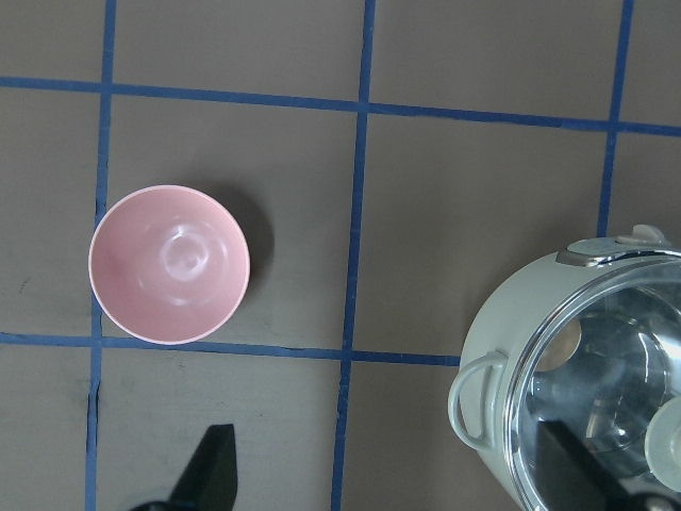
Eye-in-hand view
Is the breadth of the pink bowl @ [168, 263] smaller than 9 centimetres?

no

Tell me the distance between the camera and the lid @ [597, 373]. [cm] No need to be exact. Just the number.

45

